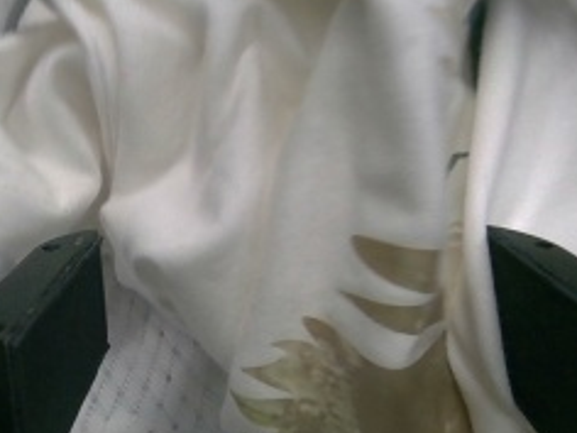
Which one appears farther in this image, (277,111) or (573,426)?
(277,111)

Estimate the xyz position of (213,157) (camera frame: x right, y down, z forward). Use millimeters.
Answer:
(-13, -10, 94)

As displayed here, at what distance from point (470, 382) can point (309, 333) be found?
0.03 meters

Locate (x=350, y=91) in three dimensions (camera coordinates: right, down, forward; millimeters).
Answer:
(10, -20, 87)

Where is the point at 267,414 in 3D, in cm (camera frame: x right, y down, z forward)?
(-0.4, 3.3, 8.6)

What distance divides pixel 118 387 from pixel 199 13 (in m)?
0.10

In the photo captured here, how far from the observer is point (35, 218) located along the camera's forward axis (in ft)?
0.35

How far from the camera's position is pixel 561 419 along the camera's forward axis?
7.5 centimetres

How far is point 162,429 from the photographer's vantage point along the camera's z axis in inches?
5.44

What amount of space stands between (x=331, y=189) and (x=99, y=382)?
98 millimetres

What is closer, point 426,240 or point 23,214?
point 426,240

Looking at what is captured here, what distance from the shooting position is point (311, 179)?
0.09 m

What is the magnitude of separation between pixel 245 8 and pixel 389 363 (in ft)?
0.22

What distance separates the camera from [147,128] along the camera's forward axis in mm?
99

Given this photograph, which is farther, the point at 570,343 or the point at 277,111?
the point at 277,111

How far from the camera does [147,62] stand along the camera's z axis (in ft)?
0.32

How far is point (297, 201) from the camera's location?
0.09 metres

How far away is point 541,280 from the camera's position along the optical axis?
0.259ft

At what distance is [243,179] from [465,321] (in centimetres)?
4.3

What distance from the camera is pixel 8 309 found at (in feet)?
0.21

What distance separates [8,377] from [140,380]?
0.09m
